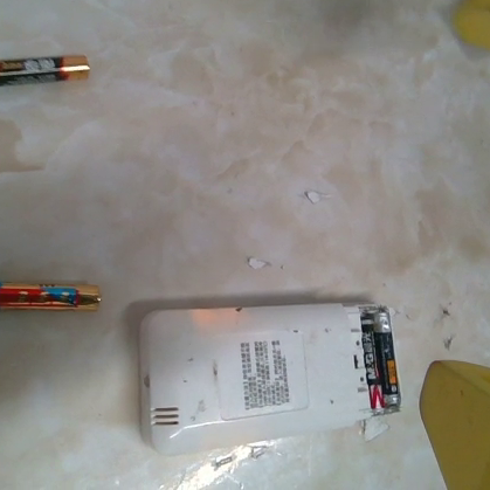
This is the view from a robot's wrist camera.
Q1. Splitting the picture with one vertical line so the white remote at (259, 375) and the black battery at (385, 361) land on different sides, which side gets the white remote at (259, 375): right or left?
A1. left

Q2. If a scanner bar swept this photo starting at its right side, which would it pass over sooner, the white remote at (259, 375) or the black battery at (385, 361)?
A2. the black battery

